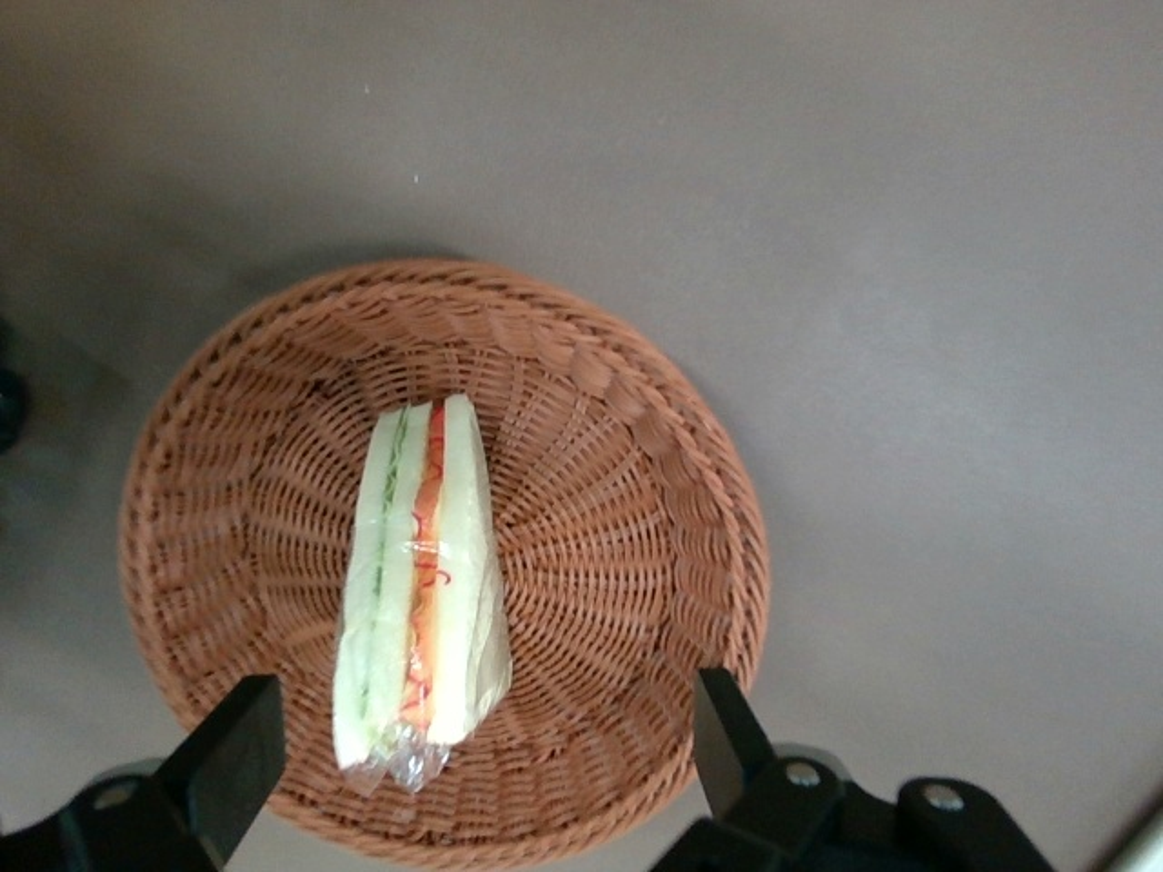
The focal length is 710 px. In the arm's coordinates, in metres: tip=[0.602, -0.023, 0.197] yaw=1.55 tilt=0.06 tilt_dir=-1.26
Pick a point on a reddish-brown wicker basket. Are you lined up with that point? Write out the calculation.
Reddish-brown wicker basket: pixel (618, 453)
Going straight down, the gripper lands at: (580, 485)
Gap right in the picture ≈ 0.019 m
Gap up in the picture ≈ 0.015 m
Picture right, in the arm's axes = (cos(yaw), sin(yaw)) = (cos(1.55), sin(1.55)) = (0.021, 1.000)
Picture up, in the arm's axes = (-sin(yaw), cos(yaw)) = (-1.000, 0.021)
Move = gap right * picture right + gap up * picture up = 0.019 * (0.021, 1.000) + 0.015 * (-1.000, 0.021) = (-0.015, 0.019) m
Goal = tip + move = (0.602, -0.023) + (-0.015, 0.019) = (0.587, -0.004) m
Length of the move = sqrt((-0.015)^2 + 0.019^2) = 0.024 m
Lined up (within 0.02 m)? 0.024 >= 0.02, so no
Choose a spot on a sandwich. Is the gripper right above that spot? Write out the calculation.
Sandwich: pixel (424, 580)
Going straight down, the gripper lands at: (580, 485)
Gap right in the picture ≈ -0.055 m
Gap up in the picture ≈ -0.018 m
Picture right, in the arm's axes = (cos(yaw), sin(yaw)) = (cos(1.55), sin(1.55)) = (0.021, 1.000)
Picture up, in the arm's axes = (-sin(yaw), cos(yaw)) = (-1.000, 0.021)
Move = gap right * picture right + gap up * picture up = -0.055 * (0.021, 1.000) + (-0.018) * (-1.000, 0.021) = (0.017, -0.055) m
Goal = tip + move = (0.602, -0.023) + (0.017, -0.055) = (0.619, -0.078) m
Length of the move = sqrt(0.017^2 + (-0.055)^2) = 0.058 m
Lined up (within 0.02 m)? 0.058 >= 0.02, so no
